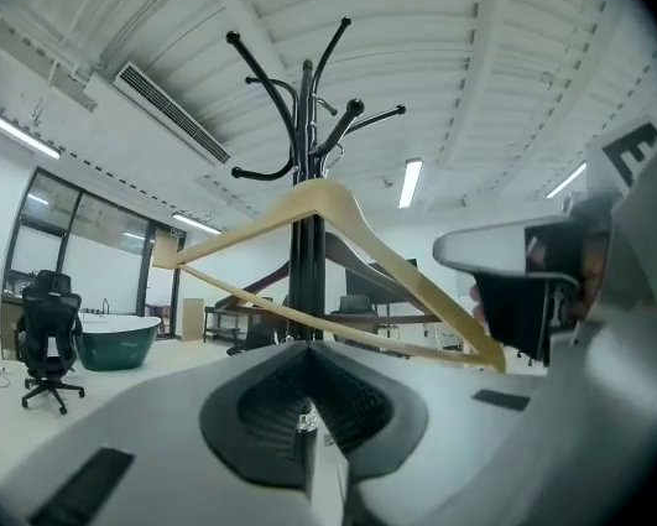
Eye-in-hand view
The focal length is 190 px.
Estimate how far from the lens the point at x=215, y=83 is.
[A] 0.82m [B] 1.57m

[B] 1.57m

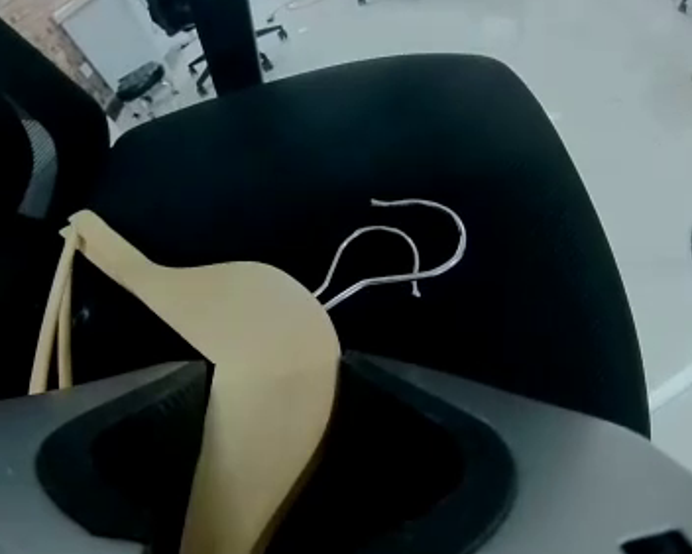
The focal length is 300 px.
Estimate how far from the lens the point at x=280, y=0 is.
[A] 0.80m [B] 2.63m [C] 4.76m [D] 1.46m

[B] 2.63m

